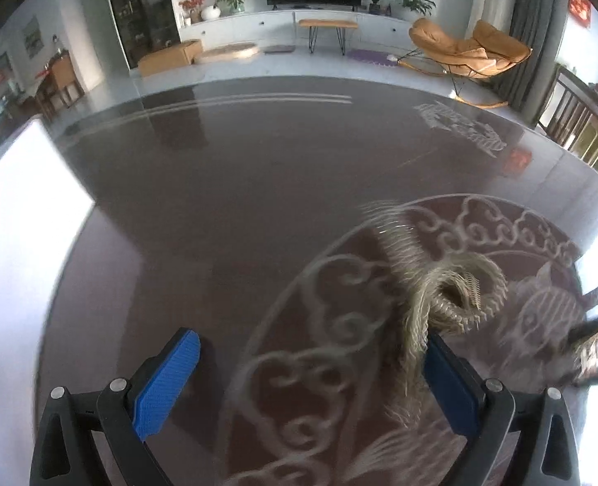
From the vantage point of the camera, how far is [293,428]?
0.085m

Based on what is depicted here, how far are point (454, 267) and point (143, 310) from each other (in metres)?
0.166

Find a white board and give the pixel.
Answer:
[17,235]

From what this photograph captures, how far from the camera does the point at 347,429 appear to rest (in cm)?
8.4

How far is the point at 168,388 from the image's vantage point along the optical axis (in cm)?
7.4

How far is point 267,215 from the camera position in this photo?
144mm

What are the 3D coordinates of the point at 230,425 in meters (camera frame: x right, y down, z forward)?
(-0.029, 0.076, 0.085)

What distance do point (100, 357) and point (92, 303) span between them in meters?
0.035

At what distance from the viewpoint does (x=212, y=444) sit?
80 millimetres

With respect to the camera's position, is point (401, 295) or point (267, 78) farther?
point (267, 78)

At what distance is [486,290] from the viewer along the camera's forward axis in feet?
0.372

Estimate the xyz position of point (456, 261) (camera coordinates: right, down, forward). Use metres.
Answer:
(0.085, 0.009, 0.121)

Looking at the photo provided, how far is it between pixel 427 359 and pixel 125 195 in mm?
216

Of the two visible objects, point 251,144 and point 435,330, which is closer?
point 435,330

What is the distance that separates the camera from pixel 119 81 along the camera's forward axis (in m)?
2.068

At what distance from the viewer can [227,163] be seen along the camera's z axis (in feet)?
0.560

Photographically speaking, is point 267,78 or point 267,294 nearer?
point 267,294

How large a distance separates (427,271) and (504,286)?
5.7cm
